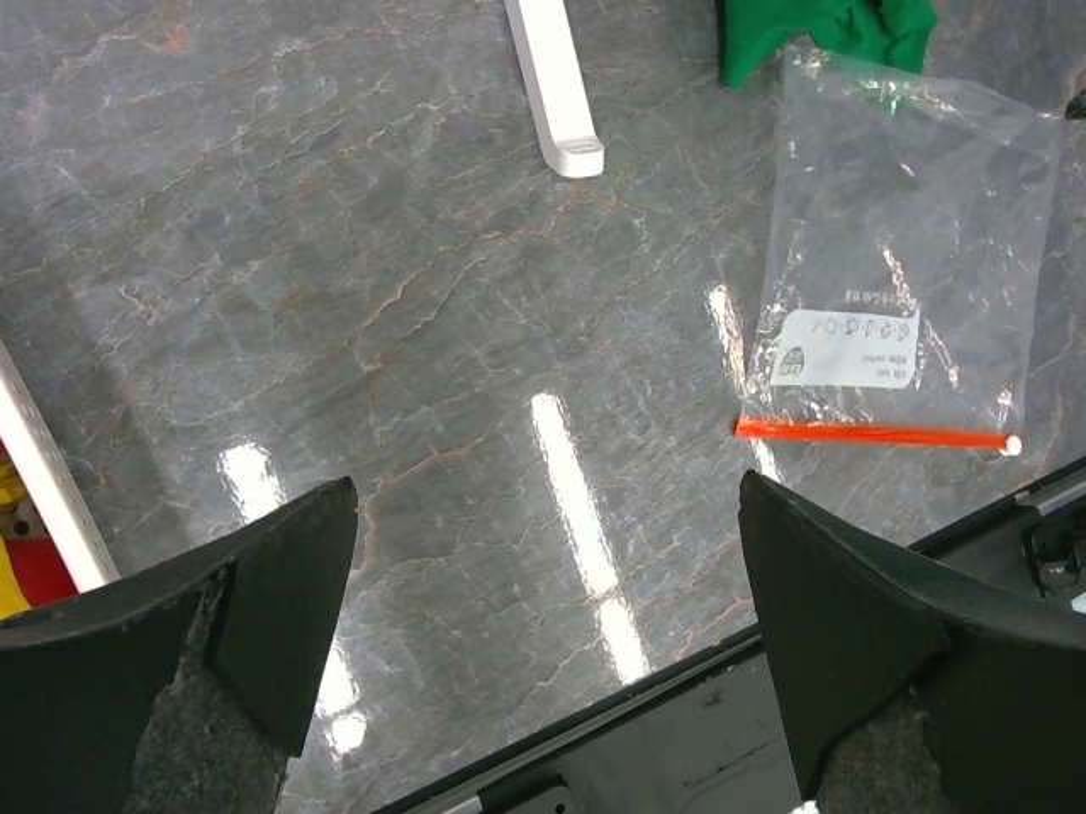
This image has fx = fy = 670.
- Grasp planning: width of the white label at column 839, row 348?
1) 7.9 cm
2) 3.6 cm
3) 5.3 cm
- 3
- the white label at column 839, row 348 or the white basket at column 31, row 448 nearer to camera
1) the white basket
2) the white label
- 1
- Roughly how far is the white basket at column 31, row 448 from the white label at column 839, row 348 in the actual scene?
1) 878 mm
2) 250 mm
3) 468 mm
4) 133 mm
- 3
